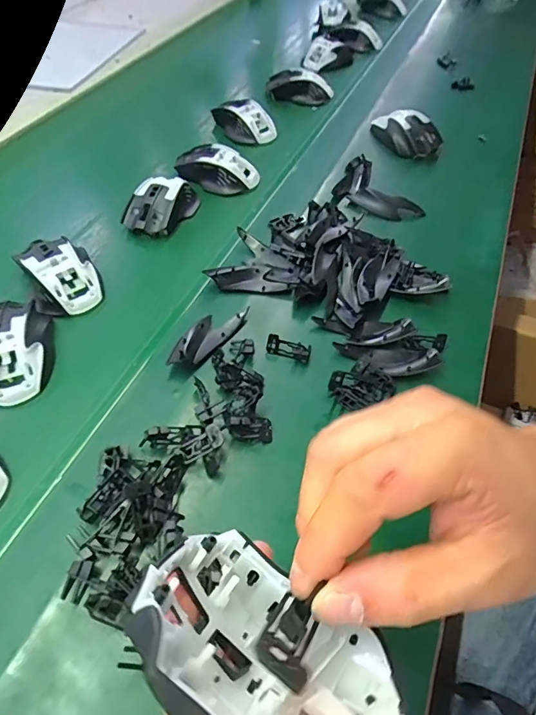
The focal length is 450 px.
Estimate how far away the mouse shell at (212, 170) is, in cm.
60.5
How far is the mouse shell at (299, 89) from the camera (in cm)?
76.6
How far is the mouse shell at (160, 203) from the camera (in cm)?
55.5
